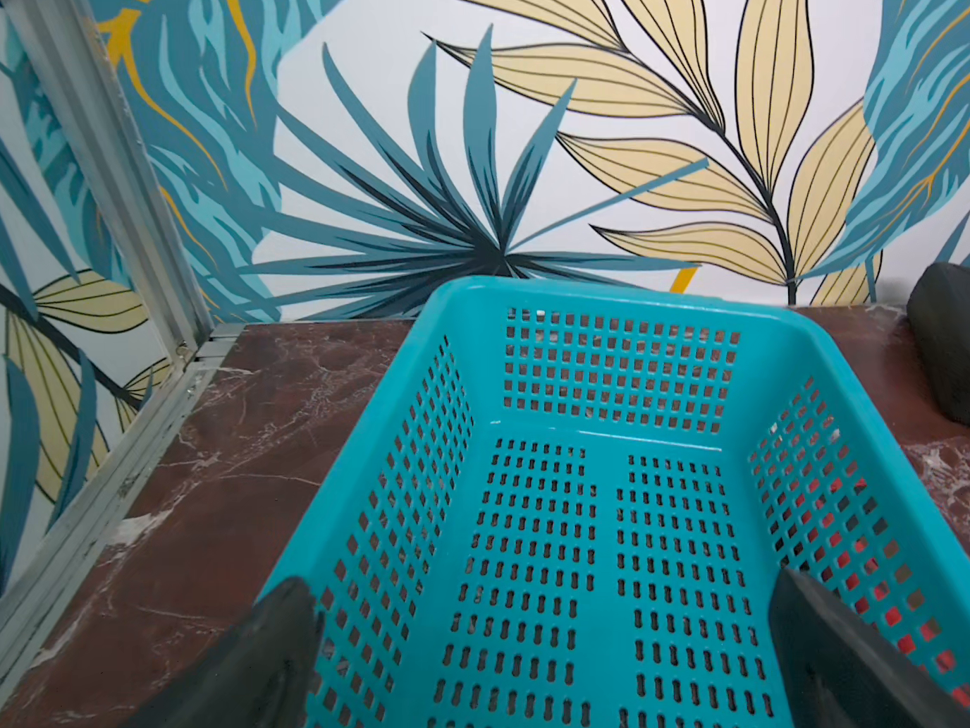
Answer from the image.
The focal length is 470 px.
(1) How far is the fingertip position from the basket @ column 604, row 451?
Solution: I'd put it at 263 millimeters.
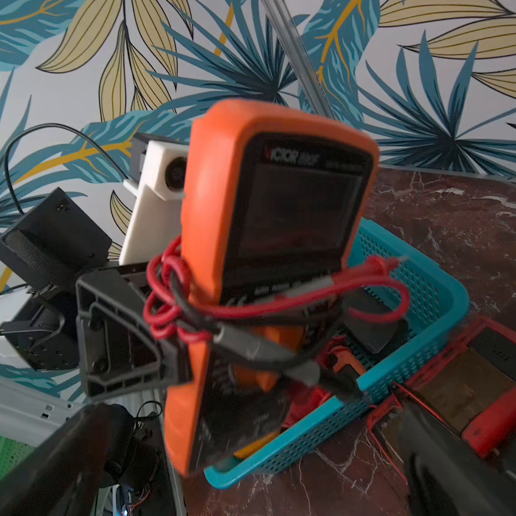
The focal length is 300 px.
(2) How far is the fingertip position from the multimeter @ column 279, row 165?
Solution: I'd put it at 77 millimeters.
